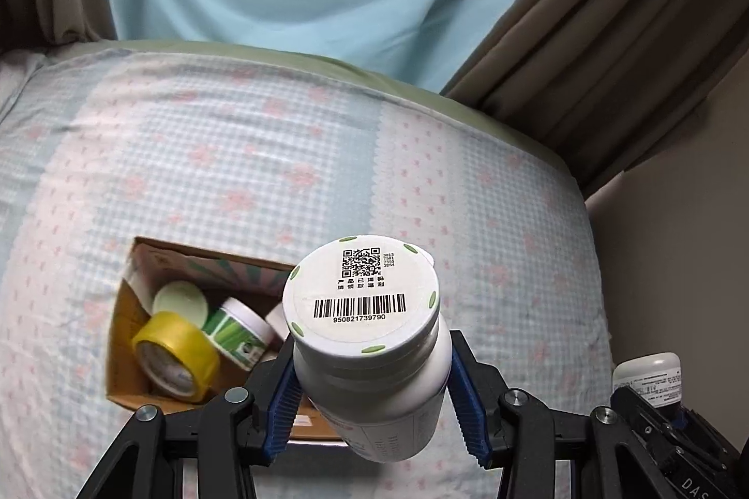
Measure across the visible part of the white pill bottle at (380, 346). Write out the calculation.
Real size ≈ 5.0 cm
Endpoints: (294, 366), (448, 332)
Apparent size = √((448 - 294)² + (366 - 332)²) = 158 px
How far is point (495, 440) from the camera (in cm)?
6.6
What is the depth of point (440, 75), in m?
0.84
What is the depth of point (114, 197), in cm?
36.6
